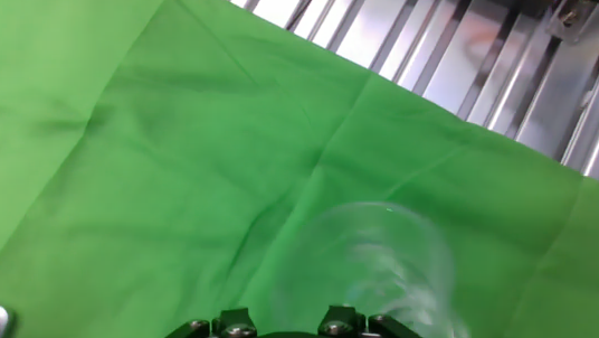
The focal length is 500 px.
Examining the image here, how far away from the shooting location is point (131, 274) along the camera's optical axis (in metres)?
0.379

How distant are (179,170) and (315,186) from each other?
0.108m

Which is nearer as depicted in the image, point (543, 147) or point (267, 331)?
point (267, 331)

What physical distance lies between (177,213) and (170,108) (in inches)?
3.37

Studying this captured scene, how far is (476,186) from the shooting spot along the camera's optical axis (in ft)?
1.268

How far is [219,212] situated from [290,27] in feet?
0.542

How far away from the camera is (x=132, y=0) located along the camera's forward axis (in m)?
0.426

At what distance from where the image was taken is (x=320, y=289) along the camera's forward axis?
0.373 m

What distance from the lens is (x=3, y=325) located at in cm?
36.5

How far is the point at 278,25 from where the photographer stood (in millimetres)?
426

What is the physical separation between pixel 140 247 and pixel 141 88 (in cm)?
12.8

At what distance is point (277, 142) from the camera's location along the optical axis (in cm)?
39.9

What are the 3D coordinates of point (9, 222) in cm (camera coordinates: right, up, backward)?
(-22.3, -4.1, -38.9)

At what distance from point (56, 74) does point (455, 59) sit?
326 millimetres

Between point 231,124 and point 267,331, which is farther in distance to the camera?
point 231,124

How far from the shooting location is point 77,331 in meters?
0.370

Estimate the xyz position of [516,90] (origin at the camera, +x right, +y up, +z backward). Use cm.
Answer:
(17.4, 6.3, -40.9)

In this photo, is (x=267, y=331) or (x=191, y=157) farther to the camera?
(x=191, y=157)

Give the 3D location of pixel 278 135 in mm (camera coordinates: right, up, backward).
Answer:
(-16, 26, -400)

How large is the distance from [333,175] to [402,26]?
0.462 feet

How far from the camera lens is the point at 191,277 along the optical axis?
0.377 metres
